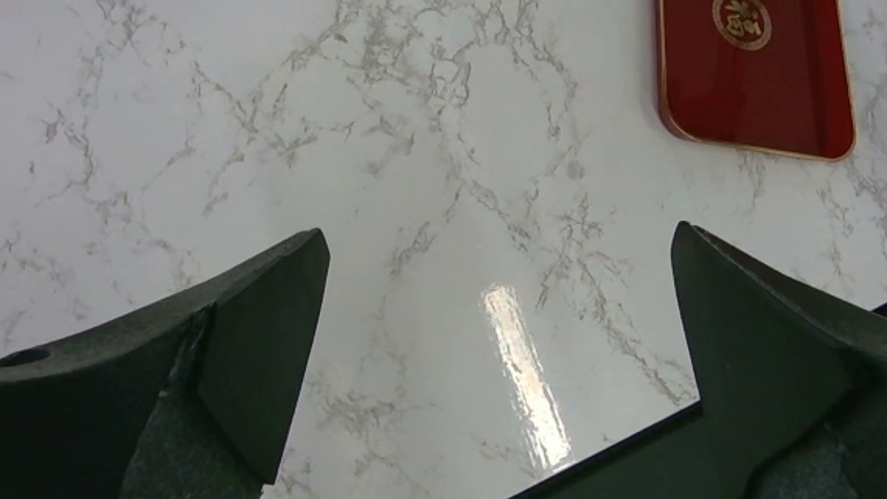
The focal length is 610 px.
### With 12 o'clock as straight ahead, which is closer to the direction of the gold emblem for a viewer at the camera looking where it looks: 9 o'clock or 3 o'clock?
(a) 9 o'clock (b) 3 o'clock
(b)

### Are both of these false from the camera's view: 'the gold emblem is left of the gripper' and 'the gripper is right of the gold emblem'?
(a) yes (b) no
(a)

